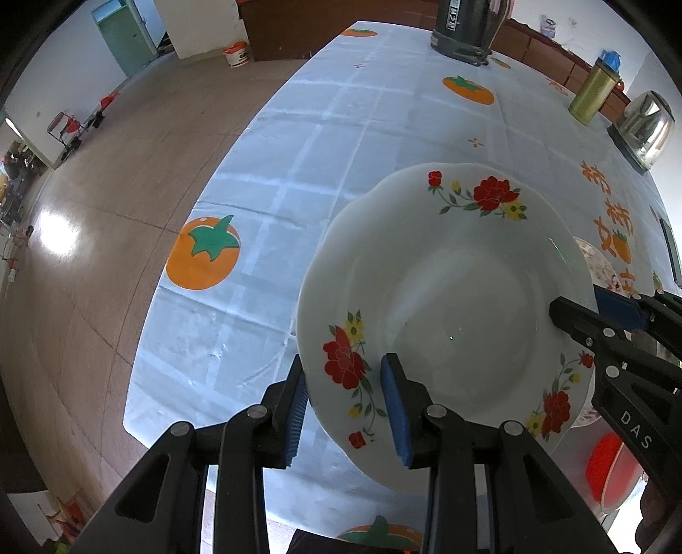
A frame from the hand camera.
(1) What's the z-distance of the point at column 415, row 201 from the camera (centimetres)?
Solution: 12.6
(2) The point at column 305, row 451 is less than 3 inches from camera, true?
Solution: no
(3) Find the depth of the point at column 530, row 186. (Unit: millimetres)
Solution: 235
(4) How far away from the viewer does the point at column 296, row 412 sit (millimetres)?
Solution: 88
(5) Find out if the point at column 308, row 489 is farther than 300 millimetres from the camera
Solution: no
